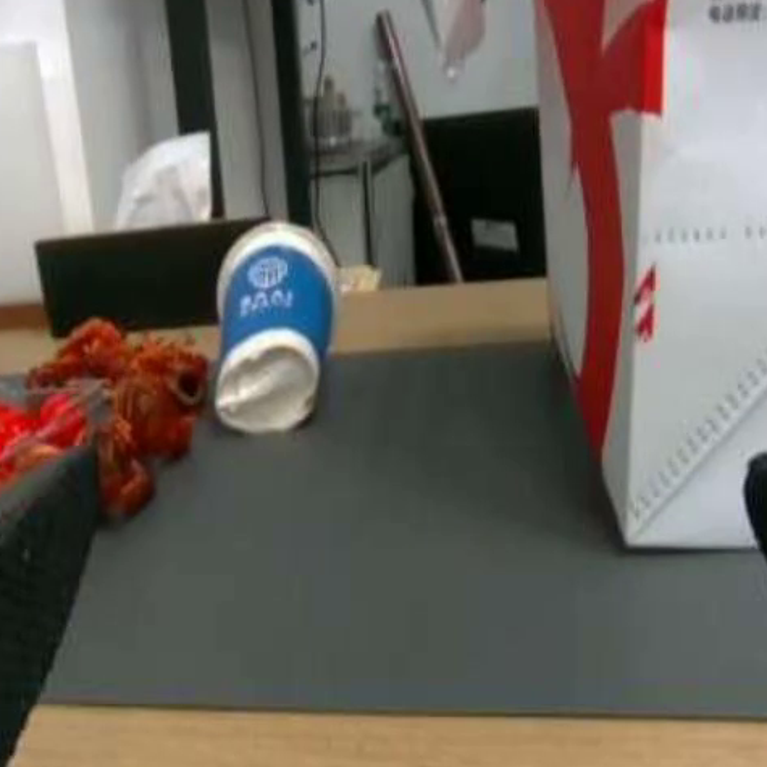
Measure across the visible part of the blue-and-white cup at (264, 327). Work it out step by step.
Physical size ≈ 7.3 cm
Edges: (222, 326), (331, 329)
Apparent size = √((331 - 222)² + (329 - 326)²) = 109 px
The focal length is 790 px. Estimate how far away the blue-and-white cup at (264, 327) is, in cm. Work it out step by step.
Distance = focal length × physical size / apparent size = 790 × 7.3 / 109 = 52.9 cm
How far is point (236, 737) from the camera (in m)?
0.256
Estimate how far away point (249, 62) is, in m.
1.259
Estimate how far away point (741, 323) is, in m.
0.296
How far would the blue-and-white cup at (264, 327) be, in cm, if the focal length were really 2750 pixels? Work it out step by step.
Distance = focal length × physical size / apparent size = 2750 × 7.3 / 109 = 184.2 cm
